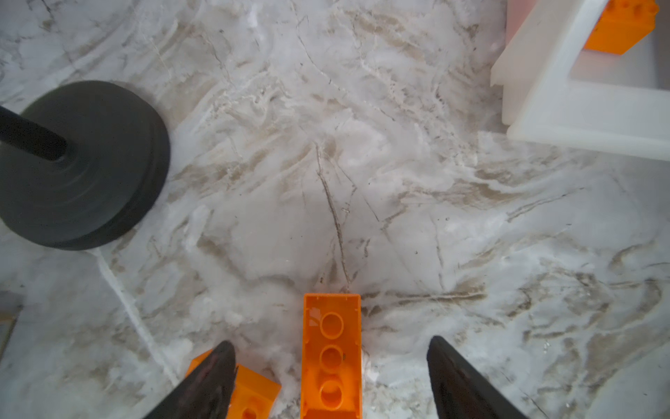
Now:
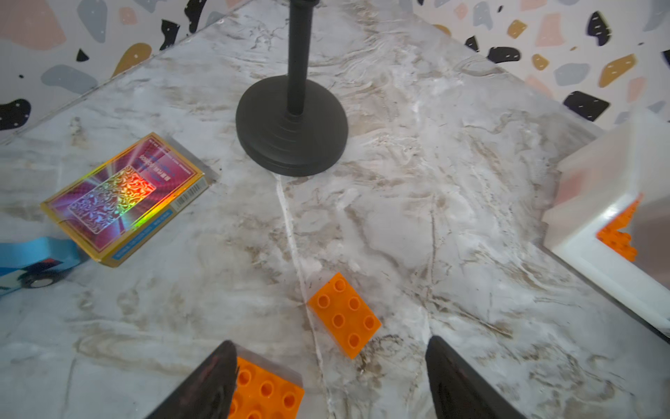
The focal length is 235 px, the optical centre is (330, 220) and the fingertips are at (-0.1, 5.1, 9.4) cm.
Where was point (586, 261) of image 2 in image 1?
[562, 126]
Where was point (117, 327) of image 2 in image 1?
out of view
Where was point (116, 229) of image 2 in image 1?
out of view
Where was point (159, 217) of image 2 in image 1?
out of view
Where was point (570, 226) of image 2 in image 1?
[530, 77]
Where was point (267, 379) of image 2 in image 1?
out of view
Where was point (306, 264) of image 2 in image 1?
[172, 352]
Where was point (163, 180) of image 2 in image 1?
out of view
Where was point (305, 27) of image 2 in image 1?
out of view
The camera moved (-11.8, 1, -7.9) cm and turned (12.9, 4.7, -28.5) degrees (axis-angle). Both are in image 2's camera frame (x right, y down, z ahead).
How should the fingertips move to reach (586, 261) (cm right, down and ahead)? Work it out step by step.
In image 1: (562, 126)
Lens distortion: small
Corrected for the turn = (562, 126) rotated by (-12.9, -4.7, 28.5) degrees = (528, 291)
Parallax in x = 528 - 586 = -58 px
Pixels from centre = 528 - 330 = 198 px
Depth = (focal length * move right - pixels from centre * move ahead) / parallax = (235 * (-11.8) - 198 * (-7.9)) / (-58) = (-2773 - (-1564.2)) / (-58) = -1208.8 / (-58) = 20.8 cm
Right of the camera: about 22.8 cm
Down from the camera: about 3.3 cm
Offset = (right, down, depth) - fingertips = (22.8, 3.3, 20.8) - (-0.1, 5.1, 9.4) = (22.9, -1.8, 11.4) cm
Is that point where the fingertips would close? no
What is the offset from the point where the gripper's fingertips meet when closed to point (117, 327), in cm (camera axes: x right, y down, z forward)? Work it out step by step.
In image 1: out of view, so can't triangulate
Estimated depth: about 15.9 cm
Right of the camera: about -14.5 cm
Down from the camera: about 6.7 cm
Offset = (right, down, depth) - fingertips = (-14.5, 6.7, 15.9) - (-0.1, 5.1, 9.4) = (-14.4, 1.6, 6.5) cm
Is that point where the fingertips would close? no
